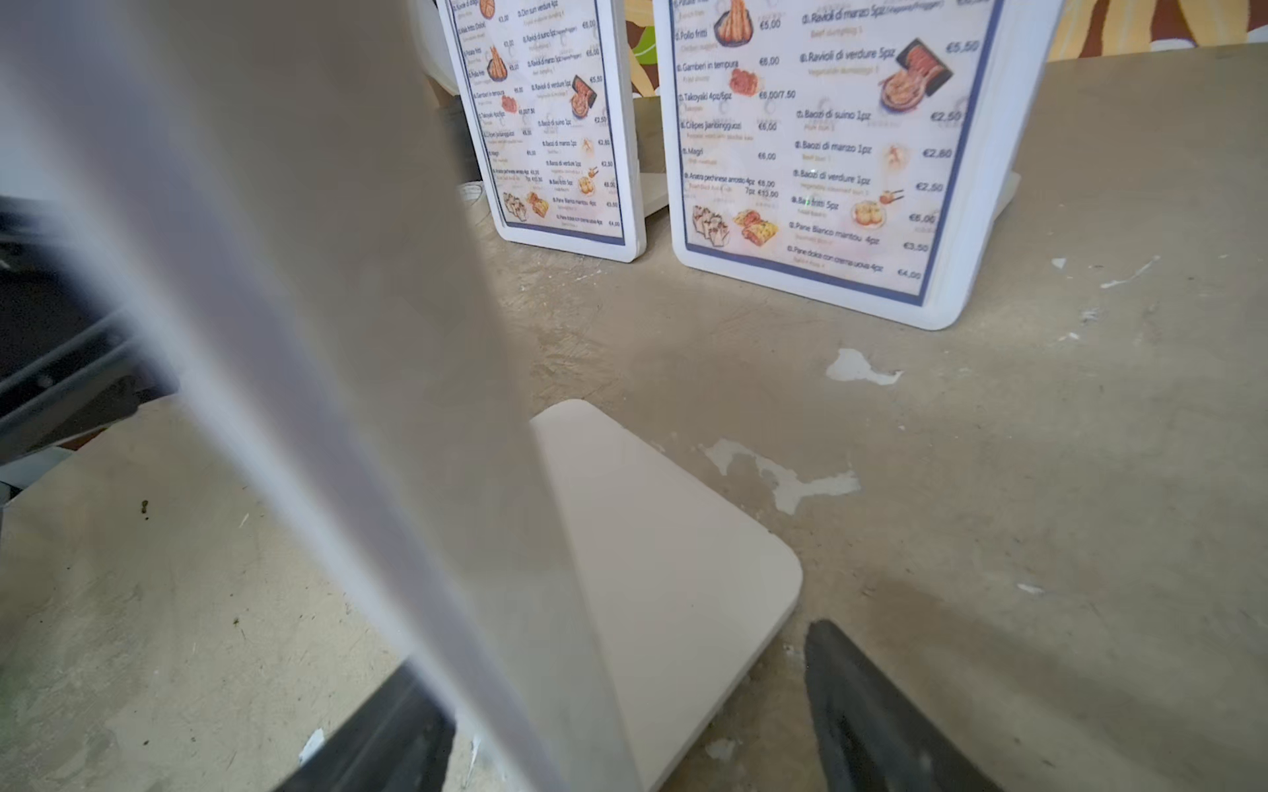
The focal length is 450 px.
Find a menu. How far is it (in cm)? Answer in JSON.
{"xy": [825, 94], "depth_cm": 19.2}
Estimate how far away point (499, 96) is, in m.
0.325
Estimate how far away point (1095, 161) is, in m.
0.251
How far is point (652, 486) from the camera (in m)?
0.200
